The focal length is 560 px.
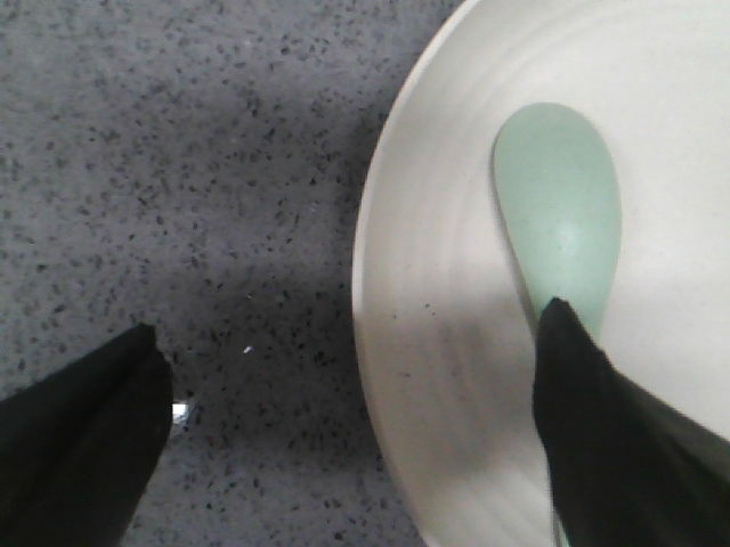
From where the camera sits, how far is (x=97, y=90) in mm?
171

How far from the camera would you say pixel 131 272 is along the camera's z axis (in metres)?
0.17

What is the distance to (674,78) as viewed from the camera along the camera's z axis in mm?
182

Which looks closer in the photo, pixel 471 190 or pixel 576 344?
pixel 576 344

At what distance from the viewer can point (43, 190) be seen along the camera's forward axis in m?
0.17

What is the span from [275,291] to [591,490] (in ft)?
0.35

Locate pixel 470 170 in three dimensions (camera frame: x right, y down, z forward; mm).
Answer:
(32, -24, 173)

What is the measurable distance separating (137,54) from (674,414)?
16.8cm

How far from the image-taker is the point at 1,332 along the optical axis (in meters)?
0.16

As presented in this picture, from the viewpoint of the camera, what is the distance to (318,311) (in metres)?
0.17

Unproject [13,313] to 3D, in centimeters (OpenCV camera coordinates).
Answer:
(-10.2, 1.9, 16.3)

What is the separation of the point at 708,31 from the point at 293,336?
164 mm

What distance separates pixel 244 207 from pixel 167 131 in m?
0.03

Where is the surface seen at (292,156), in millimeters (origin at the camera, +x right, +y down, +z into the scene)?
(-23, -28, 173)

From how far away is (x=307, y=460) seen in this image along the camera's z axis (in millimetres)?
166

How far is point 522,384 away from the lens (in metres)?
0.17

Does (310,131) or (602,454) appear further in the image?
(310,131)

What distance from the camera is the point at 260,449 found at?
165 mm

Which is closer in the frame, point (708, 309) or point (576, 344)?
point (576, 344)

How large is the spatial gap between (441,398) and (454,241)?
4.7cm

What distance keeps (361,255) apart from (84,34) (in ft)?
0.36
